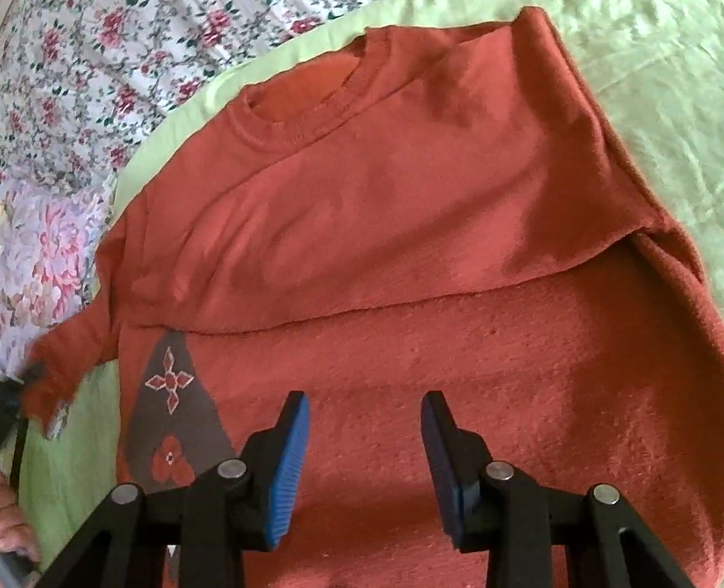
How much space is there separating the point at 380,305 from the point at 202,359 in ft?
0.512

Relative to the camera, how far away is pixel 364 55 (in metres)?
0.277

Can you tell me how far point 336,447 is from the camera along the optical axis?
7.75 inches

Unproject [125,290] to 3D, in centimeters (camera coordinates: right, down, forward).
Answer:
(-27.2, -0.7, 36.3)

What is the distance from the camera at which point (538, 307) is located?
168 mm

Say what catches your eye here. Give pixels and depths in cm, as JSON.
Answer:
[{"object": "rust-orange knitted sweater", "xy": [427, 223], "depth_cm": 21.5}]

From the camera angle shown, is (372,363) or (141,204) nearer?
(372,363)

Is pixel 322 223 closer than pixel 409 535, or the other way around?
pixel 409 535

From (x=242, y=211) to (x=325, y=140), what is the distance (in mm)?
93

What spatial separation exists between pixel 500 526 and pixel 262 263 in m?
0.241

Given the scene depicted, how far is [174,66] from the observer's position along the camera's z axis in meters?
0.343

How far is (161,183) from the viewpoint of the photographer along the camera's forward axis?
37.4 cm

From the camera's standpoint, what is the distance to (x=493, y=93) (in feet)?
0.698

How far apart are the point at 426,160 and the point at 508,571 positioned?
8.99 inches

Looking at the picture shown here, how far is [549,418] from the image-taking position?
0.149m

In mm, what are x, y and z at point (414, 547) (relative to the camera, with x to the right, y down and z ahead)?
(24, 117, 140)

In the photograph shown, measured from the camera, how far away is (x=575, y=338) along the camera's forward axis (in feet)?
0.504

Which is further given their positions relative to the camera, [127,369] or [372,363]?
[127,369]
